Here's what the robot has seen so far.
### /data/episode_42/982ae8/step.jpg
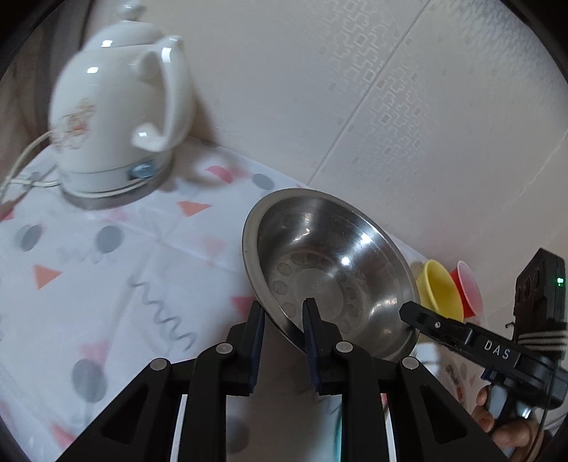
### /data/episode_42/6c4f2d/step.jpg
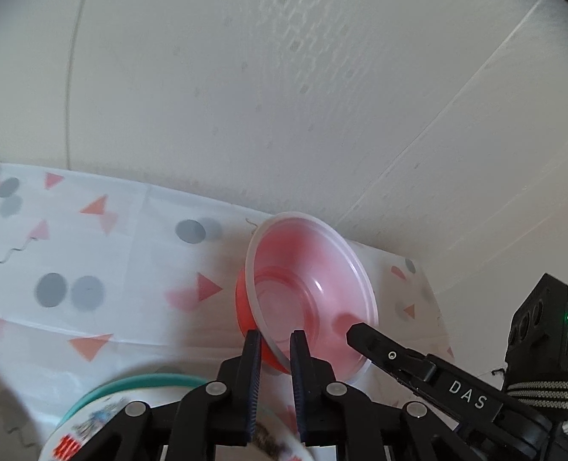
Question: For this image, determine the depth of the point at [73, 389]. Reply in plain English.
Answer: It's 11.1 cm away.

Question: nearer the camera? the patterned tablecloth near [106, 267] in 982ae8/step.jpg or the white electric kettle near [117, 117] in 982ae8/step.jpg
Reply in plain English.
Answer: That would be the white electric kettle.

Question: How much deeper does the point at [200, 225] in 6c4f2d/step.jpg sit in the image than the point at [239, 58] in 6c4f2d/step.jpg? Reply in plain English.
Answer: The point at [200, 225] in 6c4f2d/step.jpg is farther by 6.5 cm.

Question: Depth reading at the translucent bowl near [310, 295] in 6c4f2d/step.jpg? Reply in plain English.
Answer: It's 20.3 cm away.

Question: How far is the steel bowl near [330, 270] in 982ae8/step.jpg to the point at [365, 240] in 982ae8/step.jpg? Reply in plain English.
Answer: My estimate is 4.9 cm.

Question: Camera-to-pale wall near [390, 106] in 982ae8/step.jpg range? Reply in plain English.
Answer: Somewhere near 21.0 cm.

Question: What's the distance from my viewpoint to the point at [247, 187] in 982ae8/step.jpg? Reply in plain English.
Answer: Looks like 25.4 cm.

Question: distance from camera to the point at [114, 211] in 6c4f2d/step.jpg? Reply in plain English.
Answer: Estimated at 21.9 cm.

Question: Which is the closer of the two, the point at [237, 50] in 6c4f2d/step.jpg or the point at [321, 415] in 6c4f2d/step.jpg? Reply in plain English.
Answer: The point at [321, 415] in 6c4f2d/step.jpg is in front.

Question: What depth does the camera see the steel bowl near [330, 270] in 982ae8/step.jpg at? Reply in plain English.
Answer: Its depth is about 21.3 cm.

